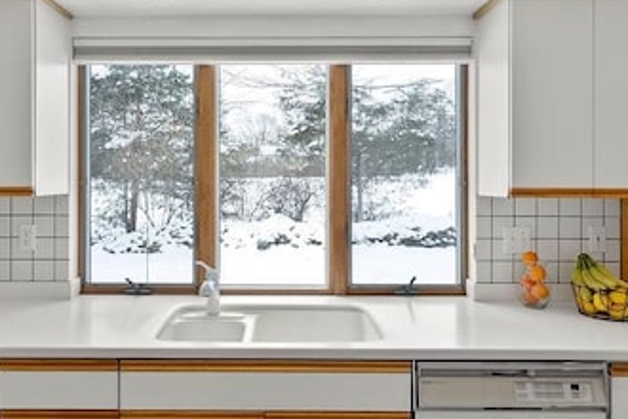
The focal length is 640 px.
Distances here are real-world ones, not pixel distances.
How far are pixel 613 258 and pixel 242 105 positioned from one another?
1.67 m

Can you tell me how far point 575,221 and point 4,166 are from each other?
223 centimetres

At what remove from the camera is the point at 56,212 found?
8.76 feet

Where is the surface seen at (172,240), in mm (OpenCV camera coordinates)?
(-621, 135, 2787)

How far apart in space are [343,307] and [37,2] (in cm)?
162

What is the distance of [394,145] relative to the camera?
2799mm

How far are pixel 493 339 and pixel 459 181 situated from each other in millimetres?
923

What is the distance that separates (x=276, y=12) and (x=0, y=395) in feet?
5.47

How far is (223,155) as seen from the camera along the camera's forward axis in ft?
9.16

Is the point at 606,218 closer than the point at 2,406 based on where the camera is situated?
No

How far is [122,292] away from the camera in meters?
2.76

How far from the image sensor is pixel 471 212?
276cm

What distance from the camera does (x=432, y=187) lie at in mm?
2823

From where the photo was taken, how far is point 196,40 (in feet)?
8.48

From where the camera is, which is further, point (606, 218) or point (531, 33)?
point (606, 218)

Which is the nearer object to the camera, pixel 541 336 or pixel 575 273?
pixel 541 336

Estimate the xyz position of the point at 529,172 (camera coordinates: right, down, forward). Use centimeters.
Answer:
(76, -13, 230)

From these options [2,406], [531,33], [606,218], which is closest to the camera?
[2,406]

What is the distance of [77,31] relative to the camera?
2579mm

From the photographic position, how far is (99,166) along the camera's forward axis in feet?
9.11

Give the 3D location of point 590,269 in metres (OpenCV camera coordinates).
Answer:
(1.04, 0.22, 2.48)

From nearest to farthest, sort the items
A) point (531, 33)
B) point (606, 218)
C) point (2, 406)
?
point (2, 406), point (531, 33), point (606, 218)

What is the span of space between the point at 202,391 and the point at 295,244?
38.9 inches
